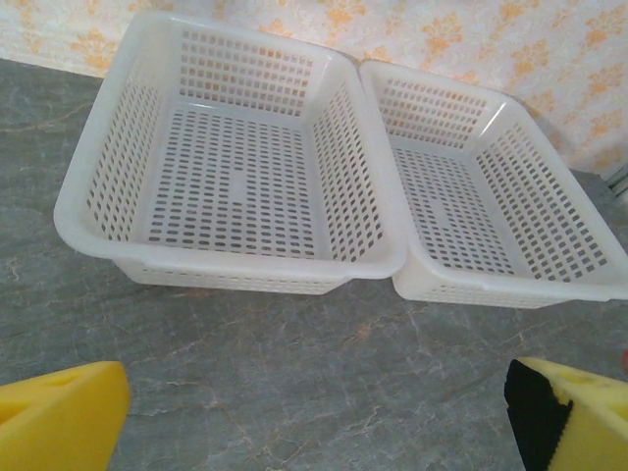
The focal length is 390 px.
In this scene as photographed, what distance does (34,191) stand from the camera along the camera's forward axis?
0.377 m

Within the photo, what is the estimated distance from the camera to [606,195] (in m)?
0.696

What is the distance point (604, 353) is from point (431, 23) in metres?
0.462

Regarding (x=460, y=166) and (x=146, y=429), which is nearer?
(x=146, y=429)

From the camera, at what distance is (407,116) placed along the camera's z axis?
573mm

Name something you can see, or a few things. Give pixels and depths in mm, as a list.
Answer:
- grey mottled table (294,343): 357 mm

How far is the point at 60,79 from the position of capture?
0.483 meters

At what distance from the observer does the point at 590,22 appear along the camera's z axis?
1.670 feet

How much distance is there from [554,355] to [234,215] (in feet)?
1.295

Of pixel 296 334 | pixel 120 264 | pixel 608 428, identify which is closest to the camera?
pixel 608 428

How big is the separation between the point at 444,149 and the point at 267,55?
1.016 ft

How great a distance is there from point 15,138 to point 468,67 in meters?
0.576

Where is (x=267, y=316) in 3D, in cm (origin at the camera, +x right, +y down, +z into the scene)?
(-4.0, 7.6, 36.6)

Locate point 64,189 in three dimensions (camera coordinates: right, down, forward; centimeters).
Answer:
(-16.9, -3.2, 26.4)

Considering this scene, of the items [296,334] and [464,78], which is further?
[464,78]

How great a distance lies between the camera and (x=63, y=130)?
1.419 feet

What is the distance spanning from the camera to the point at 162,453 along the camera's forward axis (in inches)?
10.92

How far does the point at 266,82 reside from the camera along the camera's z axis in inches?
20.15
